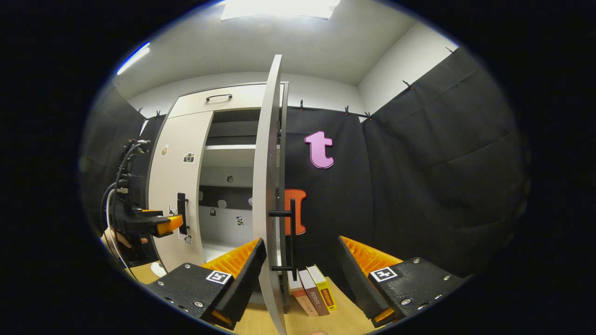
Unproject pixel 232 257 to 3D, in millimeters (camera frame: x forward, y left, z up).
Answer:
(94, 55, -81)

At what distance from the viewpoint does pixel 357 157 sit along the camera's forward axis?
887 mm

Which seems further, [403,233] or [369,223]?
[369,223]

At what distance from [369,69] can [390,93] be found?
65.9cm

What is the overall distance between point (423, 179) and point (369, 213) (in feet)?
1.34

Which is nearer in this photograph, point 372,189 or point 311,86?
point 372,189

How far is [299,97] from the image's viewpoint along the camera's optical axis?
1.44 metres

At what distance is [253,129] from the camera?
0.57m

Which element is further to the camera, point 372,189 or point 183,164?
point 372,189

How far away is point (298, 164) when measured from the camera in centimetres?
82.2

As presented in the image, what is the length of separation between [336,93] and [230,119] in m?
1.57

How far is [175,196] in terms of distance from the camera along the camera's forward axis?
0.28 metres

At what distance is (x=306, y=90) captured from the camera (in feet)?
4.89

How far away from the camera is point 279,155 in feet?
1.09

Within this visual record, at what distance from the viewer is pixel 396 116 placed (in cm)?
69.7

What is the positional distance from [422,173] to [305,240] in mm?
701

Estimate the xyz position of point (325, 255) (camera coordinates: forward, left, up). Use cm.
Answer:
(69.6, -14.7, -53.2)

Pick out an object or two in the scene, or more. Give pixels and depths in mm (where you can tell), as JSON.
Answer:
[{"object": "black handle", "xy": [219, 96], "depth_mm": 355}, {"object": "wooden floor", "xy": [344, 321]}]
